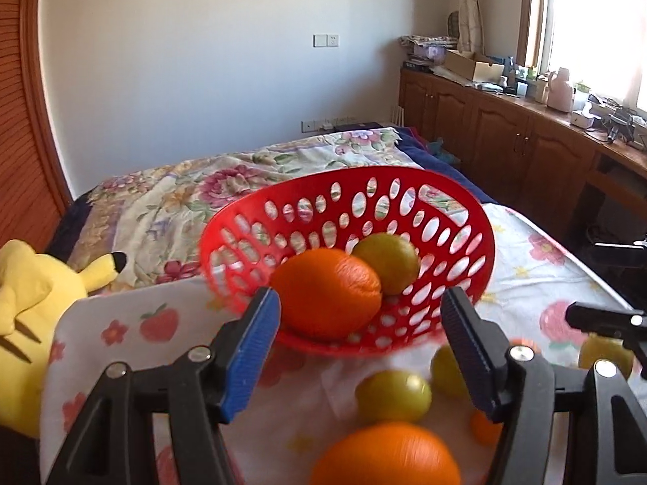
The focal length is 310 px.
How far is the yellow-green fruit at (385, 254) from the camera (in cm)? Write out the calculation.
Actual size ≈ 6.1 cm
Edge pixels: (371, 235), (409, 285)
Size in pixels = √((409 - 371)² + (285 - 235)²) = 63 px
Depth = focal length · actual size / size in pixels = 310 · 6.1 / 63 = 30.0 cm
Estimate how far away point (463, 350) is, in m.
0.087
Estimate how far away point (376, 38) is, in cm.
193.3
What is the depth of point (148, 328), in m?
0.248
